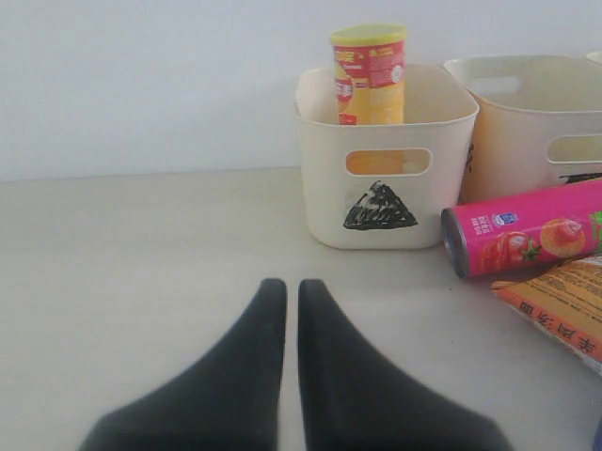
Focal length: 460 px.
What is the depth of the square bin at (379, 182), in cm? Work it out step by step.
Physical span ≈ 15.8 cm
Opposite edges: (301, 161), (467, 154)
Span in pixels = sqrt((467 - 301)^2 + (161 - 154)^2) = 166 px
Distance from the camera = focal length * physical span / span in pixels = 460 * 15.8 / 166 = 43.8 cm
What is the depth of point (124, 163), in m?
0.68
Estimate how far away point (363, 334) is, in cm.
38.5
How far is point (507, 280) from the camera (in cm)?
43.2
